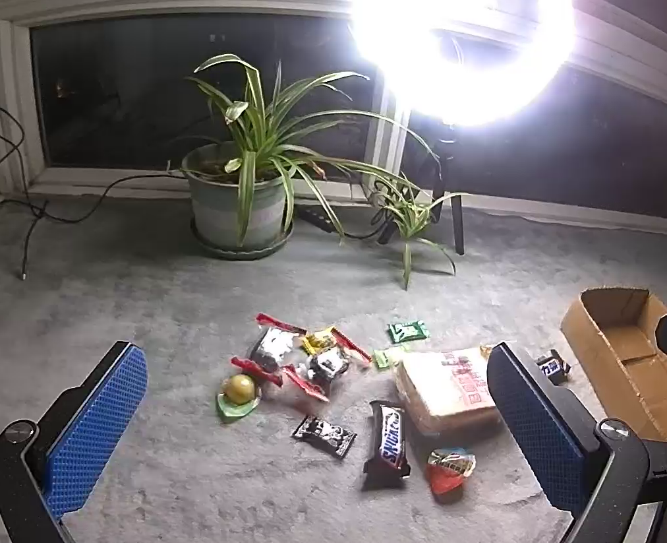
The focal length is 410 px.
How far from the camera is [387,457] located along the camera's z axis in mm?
323

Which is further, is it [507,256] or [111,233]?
[507,256]

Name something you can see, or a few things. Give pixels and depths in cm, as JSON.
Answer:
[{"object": "bagged bread loaf", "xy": [448, 390], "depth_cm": 36.1}, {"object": "open cardboard box", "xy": [633, 362], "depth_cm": 44.2}, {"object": "yellow-green jelly cup", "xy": [238, 392], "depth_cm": 36.5}, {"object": "small triangular packet", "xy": [449, 469], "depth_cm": 31.8}]

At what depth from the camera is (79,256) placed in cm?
49.8

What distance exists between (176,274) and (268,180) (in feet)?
0.564

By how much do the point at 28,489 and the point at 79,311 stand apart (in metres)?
0.451

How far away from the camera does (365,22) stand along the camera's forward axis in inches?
16.28

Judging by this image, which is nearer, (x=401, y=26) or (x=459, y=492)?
(x=459, y=492)

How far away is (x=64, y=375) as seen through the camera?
1.145ft

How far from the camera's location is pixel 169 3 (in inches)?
18.45

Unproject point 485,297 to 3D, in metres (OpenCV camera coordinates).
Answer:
(0.211, 0.040, 0.539)

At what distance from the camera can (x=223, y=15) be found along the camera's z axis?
52.5cm

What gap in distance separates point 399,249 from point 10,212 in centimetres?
68.0

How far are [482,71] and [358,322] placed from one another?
17.41 inches

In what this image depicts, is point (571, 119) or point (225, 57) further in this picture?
point (571, 119)

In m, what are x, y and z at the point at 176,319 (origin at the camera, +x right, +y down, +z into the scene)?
(-0.180, 0.058, 0.443)

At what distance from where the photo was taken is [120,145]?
2.137 feet

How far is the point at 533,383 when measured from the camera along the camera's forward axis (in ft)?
0.295
